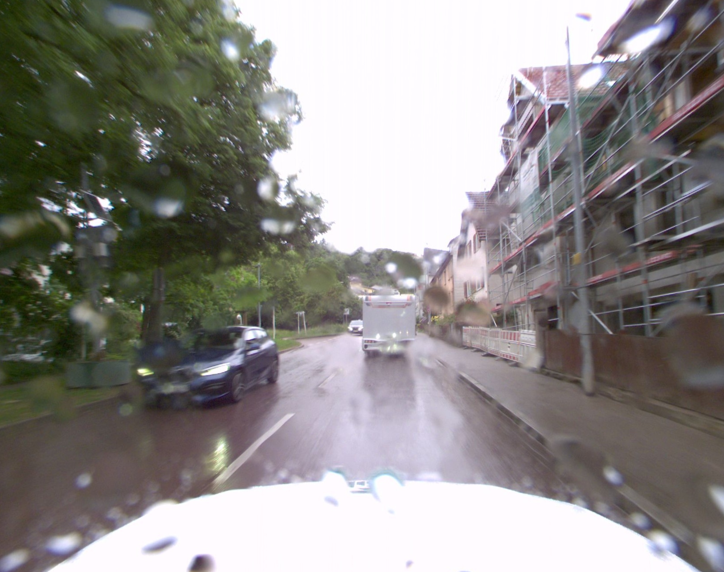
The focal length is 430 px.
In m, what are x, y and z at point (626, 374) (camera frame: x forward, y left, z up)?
(7.02, -4.32, -1.44)

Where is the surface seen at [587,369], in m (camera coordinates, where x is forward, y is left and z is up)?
(7.71, -4.05, -1.51)

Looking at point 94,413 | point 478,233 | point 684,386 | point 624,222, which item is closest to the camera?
point 684,386

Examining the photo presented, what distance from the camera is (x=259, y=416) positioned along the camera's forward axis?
682 centimetres

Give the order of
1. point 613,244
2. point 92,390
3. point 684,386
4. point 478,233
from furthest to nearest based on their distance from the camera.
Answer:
point 478,233 > point 613,244 > point 92,390 > point 684,386

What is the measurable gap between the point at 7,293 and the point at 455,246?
109 feet

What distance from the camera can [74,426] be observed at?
6229mm

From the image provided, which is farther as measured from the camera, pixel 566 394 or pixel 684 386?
pixel 566 394

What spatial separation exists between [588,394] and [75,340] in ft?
56.0

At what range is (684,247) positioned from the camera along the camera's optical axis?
338 inches

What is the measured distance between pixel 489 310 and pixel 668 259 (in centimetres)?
1700

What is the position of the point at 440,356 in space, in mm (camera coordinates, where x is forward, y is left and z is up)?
(17058, -3128, -2807)

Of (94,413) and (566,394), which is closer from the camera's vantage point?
(94,413)

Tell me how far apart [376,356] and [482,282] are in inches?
504

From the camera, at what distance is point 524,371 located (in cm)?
1112

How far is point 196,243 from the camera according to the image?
1302cm

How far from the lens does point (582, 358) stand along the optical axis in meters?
7.78

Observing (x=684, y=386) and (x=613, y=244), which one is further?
(x=613, y=244)

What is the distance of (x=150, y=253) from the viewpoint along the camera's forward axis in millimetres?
15927

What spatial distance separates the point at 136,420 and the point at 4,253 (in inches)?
329

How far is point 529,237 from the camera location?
16306 mm

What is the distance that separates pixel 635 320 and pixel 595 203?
5.36m

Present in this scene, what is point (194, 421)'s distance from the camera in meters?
7.70
